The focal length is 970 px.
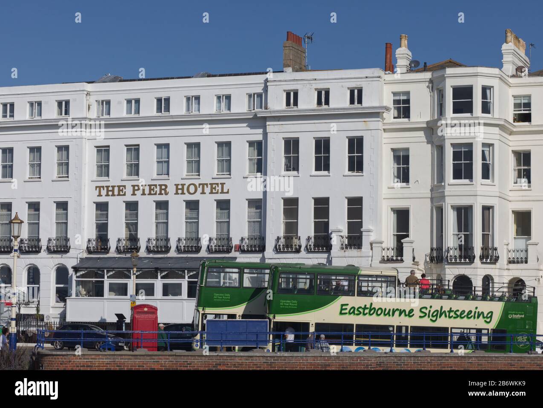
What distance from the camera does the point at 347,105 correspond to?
164 ft

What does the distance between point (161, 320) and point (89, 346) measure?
27.1 ft

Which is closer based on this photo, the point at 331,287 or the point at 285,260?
the point at 331,287

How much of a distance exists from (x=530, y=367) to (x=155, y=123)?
1059 inches

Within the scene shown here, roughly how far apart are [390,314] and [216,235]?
15.6 m

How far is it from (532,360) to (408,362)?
4.34 m

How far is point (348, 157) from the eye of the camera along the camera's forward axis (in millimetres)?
50037

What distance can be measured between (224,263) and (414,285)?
26.1ft

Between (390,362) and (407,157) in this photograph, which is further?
(407,157)

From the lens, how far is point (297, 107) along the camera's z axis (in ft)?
166

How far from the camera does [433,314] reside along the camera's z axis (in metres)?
38.1

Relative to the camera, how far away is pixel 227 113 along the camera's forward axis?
51.5 m

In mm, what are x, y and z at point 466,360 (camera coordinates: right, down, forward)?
(6735, 5376, 33415)

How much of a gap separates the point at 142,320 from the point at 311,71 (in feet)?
60.0

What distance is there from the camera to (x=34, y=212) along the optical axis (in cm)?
5361

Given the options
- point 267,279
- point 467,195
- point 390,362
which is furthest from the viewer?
point 467,195

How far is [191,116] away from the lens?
52.2m

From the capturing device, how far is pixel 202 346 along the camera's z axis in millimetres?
35934

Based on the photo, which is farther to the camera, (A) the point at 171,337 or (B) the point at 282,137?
(B) the point at 282,137

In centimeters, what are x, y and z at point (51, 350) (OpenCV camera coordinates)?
(-775, 515, 3411)

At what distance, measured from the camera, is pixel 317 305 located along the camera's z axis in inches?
1506

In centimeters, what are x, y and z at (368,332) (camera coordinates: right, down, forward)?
(377, 497, 3757)

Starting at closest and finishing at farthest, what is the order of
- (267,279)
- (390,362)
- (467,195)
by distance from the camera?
(390,362)
(267,279)
(467,195)
